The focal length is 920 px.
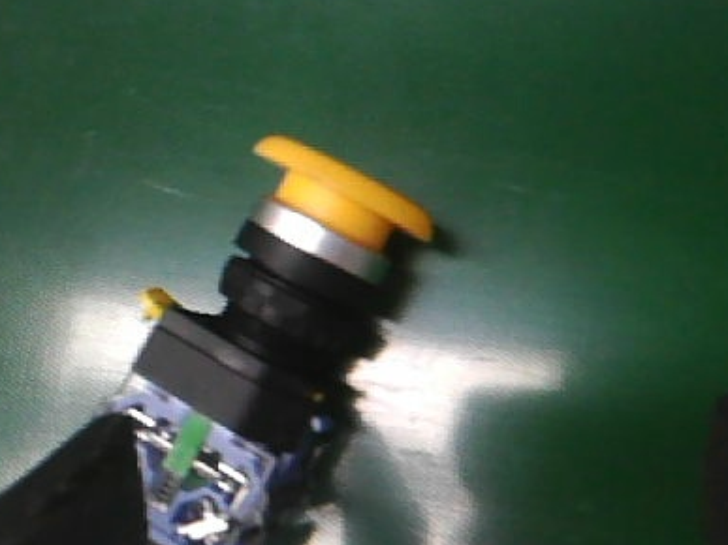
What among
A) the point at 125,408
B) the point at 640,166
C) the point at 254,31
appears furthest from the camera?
the point at 254,31

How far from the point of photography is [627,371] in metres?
0.190

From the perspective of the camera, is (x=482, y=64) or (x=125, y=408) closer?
(x=125, y=408)

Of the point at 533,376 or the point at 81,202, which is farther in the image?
the point at 81,202

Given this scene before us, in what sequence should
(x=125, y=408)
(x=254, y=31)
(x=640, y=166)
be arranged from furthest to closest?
(x=254, y=31), (x=640, y=166), (x=125, y=408)

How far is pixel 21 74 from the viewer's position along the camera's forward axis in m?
0.230

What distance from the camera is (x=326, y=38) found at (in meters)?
0.216

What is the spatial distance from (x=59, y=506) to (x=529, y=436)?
11.8 cm

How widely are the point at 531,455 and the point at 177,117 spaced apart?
112mm

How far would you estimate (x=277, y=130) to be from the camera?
0.704 ft

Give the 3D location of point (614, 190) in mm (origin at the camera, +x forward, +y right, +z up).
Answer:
(197, 54, 18)

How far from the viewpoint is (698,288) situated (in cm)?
19.0

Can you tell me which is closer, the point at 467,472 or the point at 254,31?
the point at 467,472

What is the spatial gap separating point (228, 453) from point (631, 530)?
0.081m

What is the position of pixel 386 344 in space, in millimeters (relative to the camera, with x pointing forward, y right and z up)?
(201, 5, -16)

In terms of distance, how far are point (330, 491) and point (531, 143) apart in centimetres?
8.7

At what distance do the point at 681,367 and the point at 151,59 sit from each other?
0.462 ft

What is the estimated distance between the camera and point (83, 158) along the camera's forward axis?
0.223 meters

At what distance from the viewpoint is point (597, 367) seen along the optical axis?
19.1 cm

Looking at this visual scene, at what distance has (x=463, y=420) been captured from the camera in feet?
0.640

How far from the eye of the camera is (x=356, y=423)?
20.0 centimetres

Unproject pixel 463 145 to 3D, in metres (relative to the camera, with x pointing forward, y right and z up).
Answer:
(0.205, 0.022, 0.028)

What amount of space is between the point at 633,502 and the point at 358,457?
0.057 meters
